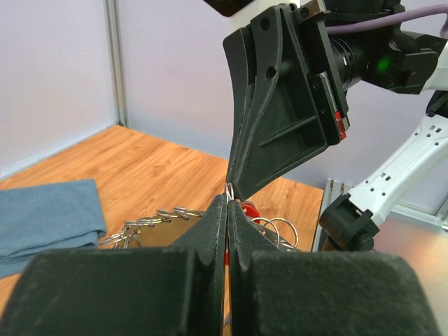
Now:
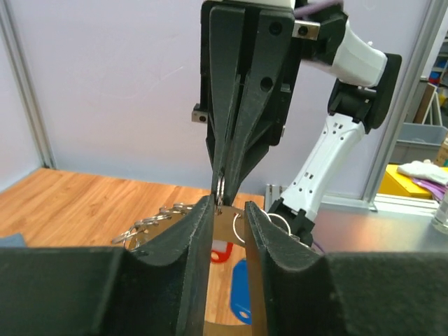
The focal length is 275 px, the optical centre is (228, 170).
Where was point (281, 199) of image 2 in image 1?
[348, 195]
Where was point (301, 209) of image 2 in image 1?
[368, 210]
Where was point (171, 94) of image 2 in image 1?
hidden
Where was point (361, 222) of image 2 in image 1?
[428, 239]
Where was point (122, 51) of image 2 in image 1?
[207, 21]
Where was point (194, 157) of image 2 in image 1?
hidden
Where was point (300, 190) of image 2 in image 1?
[372, 190]
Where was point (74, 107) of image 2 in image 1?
[153, 71]
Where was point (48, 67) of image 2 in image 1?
[137, 30]
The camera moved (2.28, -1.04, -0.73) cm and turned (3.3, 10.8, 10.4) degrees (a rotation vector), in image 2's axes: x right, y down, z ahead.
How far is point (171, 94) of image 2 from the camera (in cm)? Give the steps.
In image 1: hidden, so can't triangulate
Depth ≈ 75.0 cm
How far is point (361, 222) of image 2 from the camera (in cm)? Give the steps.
In image 1: (428, 239)
Lens distortion: small
With the camera's turn undone = (428, 239) rotated by (-3.3, -10.8, -10.4) degrees = (369, 218)
Disparity in x = 369 - 361 = 8 px, too small to triangulate
Depth ≈ 71.0 cm
